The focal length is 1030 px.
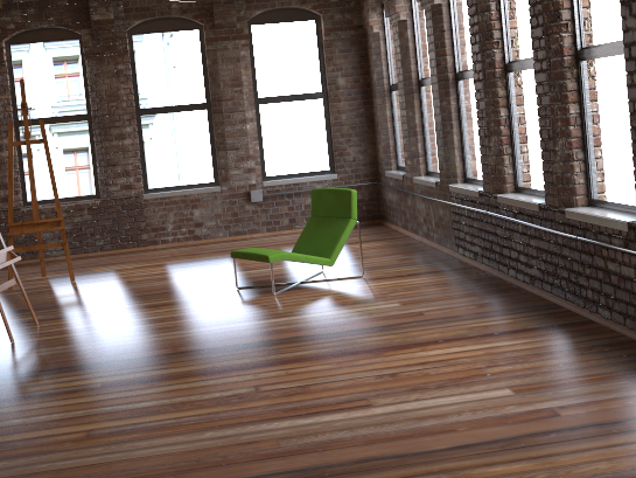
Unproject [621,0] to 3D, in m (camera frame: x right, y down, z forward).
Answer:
(1.69, -1.33, 5.66)

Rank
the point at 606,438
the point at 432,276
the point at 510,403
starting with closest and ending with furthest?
the point at 606,438 < the point at 510,403 < the point at 432,276

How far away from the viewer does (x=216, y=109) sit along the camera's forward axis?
1290cm

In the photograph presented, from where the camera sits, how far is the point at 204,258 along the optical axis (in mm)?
11500

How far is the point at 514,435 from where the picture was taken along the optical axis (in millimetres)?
4584

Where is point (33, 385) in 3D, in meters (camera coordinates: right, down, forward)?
(-1.73, 0.88, 6.43)

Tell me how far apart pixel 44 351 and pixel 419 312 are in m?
2.66

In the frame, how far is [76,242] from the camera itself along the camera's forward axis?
12779 millimetres

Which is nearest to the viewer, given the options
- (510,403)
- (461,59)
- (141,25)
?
(510,403)

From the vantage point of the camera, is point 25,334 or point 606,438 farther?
point 25,334

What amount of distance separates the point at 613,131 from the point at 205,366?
2922mm

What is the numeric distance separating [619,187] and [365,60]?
702 cm

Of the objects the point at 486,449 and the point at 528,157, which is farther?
the point at 528,157

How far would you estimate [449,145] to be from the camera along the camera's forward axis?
9.80m

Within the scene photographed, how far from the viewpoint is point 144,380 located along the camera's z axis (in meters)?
6.26

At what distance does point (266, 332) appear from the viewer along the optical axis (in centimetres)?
727

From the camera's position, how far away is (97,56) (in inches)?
495

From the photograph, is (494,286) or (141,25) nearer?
(494,286)

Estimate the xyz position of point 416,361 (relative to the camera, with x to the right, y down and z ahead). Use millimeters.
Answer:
(568, 705, 6037)

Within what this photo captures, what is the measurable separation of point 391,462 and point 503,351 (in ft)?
6.09

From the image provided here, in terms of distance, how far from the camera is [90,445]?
508 cm

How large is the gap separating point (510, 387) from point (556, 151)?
223 cm

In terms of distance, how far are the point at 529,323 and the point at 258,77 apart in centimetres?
716
